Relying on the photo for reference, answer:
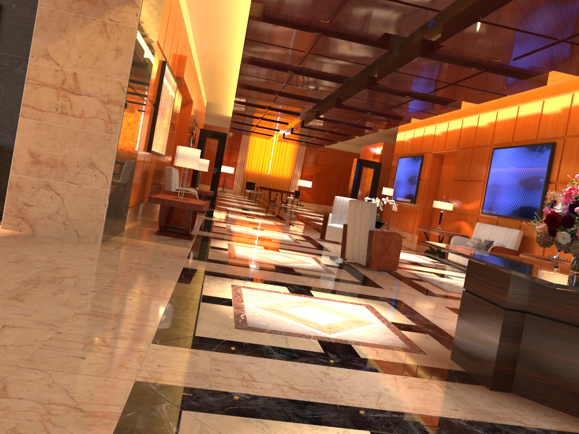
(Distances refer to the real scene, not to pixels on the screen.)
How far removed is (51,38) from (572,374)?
5.50 m

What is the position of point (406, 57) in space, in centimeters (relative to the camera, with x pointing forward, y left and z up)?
(821, -192, 229)

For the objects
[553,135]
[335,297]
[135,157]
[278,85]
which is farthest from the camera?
[278,85]

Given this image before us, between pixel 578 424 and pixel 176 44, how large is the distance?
8.33m

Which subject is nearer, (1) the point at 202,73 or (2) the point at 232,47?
(2) the point at 232,47

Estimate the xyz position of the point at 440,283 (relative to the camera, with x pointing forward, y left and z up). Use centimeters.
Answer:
(713, -215, -123)

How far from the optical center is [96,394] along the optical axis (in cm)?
205

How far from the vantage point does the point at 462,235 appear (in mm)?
10978

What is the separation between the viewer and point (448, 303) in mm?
5643

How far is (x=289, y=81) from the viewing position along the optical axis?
11.1 metres

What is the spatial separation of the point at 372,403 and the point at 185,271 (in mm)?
2761

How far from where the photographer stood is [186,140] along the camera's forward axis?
13.3 m

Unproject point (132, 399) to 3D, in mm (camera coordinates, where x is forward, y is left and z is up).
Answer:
(2061, 646, -835)

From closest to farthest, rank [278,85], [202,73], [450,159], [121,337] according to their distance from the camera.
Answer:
[121,337]
[278,85]
[450,159]
[202,73]

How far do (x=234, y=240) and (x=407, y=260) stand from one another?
11.5 ft

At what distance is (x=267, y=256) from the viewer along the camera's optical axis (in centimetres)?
679

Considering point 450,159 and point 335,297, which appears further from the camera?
point 450,159

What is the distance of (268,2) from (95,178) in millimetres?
3139

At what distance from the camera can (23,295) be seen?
319cm

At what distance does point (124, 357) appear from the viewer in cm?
248

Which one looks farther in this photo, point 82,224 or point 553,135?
point 553,135

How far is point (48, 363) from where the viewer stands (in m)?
2.26

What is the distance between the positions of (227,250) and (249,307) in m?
2.86
